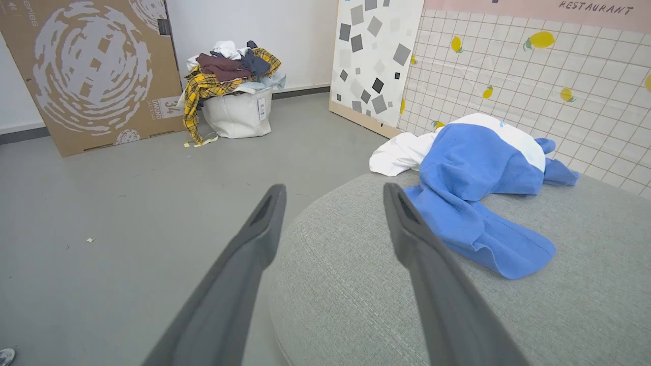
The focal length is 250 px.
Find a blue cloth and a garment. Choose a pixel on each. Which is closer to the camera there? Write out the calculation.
Blue cloth: pixel (484, 160), depth ≈ 34.2 cm
Garment: pixel (227, 69), depth ≈ 110.8 cm
Depths: 34.2 < 110.8
Closer to the camera: blue cloth
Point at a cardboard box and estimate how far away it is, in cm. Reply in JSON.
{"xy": [91, 50], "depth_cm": 97.9}
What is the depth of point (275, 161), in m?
1.177
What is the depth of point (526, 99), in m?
0.870
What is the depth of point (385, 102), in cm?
134.5
